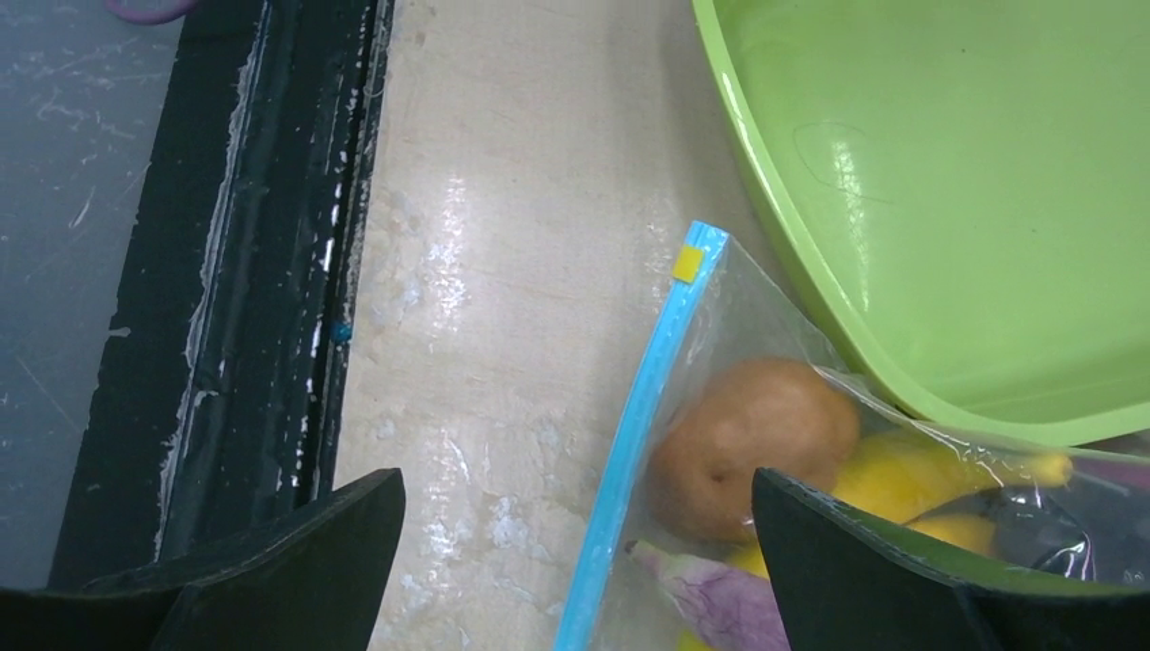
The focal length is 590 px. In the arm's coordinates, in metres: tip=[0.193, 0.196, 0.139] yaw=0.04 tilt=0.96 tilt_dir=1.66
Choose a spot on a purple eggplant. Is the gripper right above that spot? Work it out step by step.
Purple eggplant: pixel (720, 597)
Spot straight below the gripper: (596, 473)
Error right in the picture: about 0.045 m
Error up in the picture: about -0.043 m
Picture right, in the arm's axes = (cos(yaw), sin(yaw)) = (cos(0.04), sin(0.04)) = (0.999, 0.040)
Picture up, in the arm's axes = (-sin(yaw), cos(yaw)) = (-0.040, 0.999)
Move = error right * picture right + error up * picture up = 0.045 * (0.999, 0.040) + (-0.043) * (-0.040, 0.999) = (0.047, -0.041) m
New position = tip + move = (0.193, 0.196) + (0.047, -0.041) = (0.240, 0.155) m
Distance to move = sqrt(0.047^2 + (-0.041)^2) = 0.062 m
Lined up (within 0.02 m)? 0.062 >= 0.02, so no
